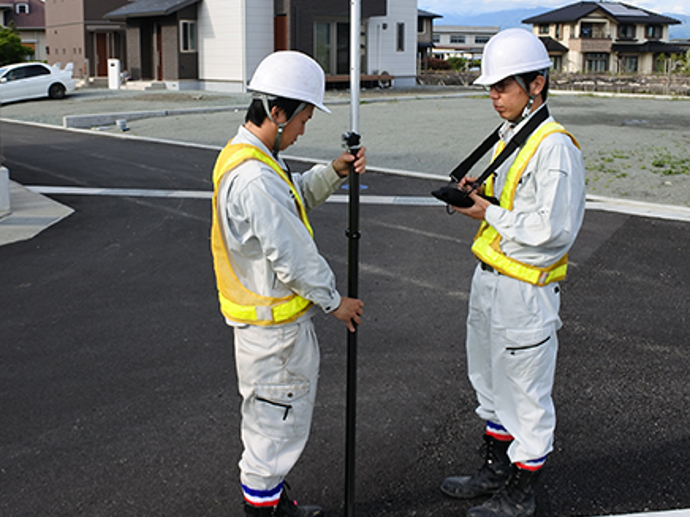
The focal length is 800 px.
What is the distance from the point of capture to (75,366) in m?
5.38

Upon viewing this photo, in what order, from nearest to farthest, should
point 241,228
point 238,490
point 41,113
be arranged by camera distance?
point 241,228, point 238,490, point 41,113

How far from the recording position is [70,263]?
8.09 meters

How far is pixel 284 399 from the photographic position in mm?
3206

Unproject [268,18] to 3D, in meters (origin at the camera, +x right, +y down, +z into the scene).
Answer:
(-3.15, -9.88, 32.70)

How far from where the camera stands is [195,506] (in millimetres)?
3696

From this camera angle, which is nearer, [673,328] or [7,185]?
[673,328]

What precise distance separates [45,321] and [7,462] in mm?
2376

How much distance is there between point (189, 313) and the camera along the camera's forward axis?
646 centimetres

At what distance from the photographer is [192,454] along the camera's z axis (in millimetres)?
4177

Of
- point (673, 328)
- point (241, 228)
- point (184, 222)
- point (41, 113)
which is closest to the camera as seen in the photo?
point (241, 228)

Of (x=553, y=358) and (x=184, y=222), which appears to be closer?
(x=553, y=358)

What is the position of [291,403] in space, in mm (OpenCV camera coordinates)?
(-213, 580, 3221)

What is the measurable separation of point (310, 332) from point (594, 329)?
3.53 m

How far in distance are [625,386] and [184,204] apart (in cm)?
717

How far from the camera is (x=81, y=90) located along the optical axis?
3580 cm

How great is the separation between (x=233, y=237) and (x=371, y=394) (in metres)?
2.18

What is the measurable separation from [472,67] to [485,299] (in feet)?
193

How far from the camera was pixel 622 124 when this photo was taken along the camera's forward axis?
67.6 ft

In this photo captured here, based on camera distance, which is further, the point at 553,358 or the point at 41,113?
the point at 41,113

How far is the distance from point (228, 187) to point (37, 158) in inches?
532

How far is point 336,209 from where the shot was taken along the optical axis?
10406 millimetres

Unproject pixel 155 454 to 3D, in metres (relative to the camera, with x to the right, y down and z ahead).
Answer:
(-0.98, 1.02, 4.17)
